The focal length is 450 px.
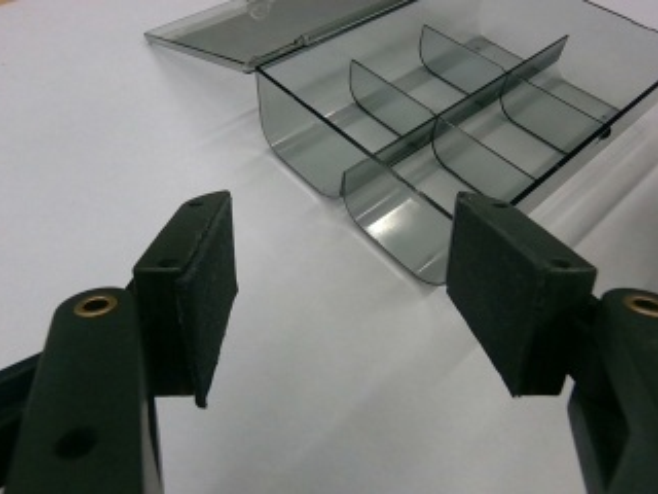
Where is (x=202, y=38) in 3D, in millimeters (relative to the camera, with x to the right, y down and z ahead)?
(-84, -139, 292)

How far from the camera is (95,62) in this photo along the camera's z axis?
0.887 feet

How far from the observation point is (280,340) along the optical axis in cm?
17.2

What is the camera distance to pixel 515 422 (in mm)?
159

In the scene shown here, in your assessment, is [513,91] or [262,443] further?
[513,91]

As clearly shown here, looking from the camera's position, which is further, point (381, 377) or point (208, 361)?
point (381, 377)

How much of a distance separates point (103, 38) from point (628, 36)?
1.024ft

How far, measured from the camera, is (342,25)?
221 mm

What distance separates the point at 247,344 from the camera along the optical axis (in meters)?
0.170

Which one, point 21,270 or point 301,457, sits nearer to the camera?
point 301,457

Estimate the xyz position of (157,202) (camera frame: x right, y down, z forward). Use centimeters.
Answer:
(-8.2, -2.1, 20.8)

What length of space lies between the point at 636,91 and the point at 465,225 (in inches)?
8.93

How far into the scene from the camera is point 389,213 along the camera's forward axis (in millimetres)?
179

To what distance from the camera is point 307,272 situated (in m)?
0.191

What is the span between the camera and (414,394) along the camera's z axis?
0.535 feet

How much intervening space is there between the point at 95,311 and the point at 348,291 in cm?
12.5

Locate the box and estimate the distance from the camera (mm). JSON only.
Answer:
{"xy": [473, 114], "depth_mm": 248}

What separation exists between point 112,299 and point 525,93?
243 mm
